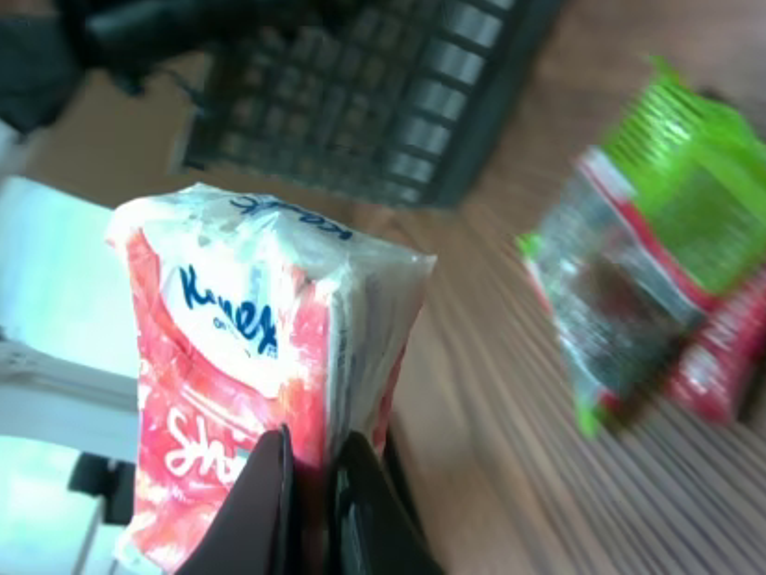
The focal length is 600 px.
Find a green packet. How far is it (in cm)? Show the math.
Location: (687, 197)
Endpoints: (554, 320), (746, 124)
Size in the image = √((746 - 554)² + (320 - 124)²) = 274 px
Physical size ≈ 13.8 cm
Depth = focal length · physical size / size in the image = 600 · 13.8 / 274 = 30.2 cm
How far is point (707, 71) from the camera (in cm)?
33.7
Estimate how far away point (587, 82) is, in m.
0.46
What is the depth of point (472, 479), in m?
0.43
